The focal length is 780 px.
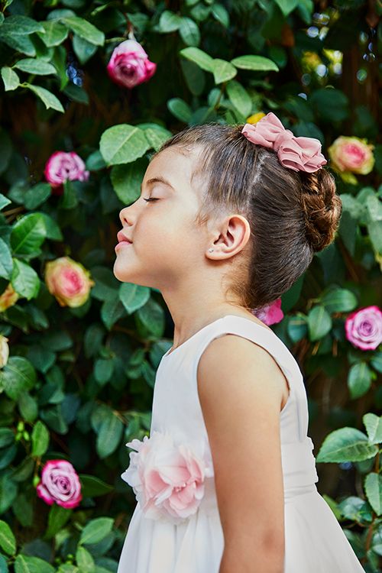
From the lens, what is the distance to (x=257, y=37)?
6.16 feet

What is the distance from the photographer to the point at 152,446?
3.41 ft

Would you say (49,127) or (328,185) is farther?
(49,127)

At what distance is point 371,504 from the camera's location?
1.51 metres

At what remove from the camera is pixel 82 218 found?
6.07ft

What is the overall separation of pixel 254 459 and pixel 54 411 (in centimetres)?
96

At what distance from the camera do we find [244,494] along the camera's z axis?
914 mm

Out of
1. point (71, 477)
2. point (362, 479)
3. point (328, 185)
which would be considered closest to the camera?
point (328, 185)

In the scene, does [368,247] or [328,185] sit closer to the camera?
[328,185]

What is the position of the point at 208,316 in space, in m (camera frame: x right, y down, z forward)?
(0.02, 0.04, 1.06)

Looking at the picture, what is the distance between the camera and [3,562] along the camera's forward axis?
1.47 meters

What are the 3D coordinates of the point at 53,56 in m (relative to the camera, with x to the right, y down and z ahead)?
(-0.29, -0.49, 1.66)

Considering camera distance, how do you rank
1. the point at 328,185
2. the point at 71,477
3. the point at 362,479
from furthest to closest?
1. the point at 362,479
2. the point at 71,477
3. the point at 328,185

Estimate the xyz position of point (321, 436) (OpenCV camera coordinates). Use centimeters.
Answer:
(35, 40, 207)

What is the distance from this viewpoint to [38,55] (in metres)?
1.62

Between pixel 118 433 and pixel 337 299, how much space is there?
598 mm

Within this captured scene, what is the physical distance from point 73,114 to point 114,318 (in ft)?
1.89

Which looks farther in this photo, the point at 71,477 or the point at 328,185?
the point at 71,477

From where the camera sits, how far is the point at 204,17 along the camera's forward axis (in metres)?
1.80

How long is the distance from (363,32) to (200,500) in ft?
4.82

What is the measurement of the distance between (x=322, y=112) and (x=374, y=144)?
0.61 feet

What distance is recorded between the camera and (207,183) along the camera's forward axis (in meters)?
1.10

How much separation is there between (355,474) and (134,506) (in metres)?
0.60
